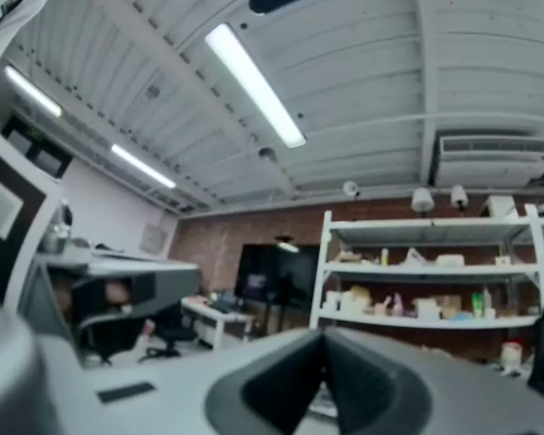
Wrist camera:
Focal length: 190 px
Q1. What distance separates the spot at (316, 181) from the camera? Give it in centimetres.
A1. Approximately 302.7 centimetres.

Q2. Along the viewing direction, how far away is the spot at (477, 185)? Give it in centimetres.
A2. Looks like 141.4 centimetres.

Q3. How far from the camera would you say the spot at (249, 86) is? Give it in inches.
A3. The spot at (249, 86) sits about 55.5 inches away.

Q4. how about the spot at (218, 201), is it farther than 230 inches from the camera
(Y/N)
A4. N

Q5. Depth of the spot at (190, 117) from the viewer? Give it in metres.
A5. Around 2.430 metres.

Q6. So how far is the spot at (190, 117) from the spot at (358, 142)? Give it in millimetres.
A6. I get 2178 millimetres.

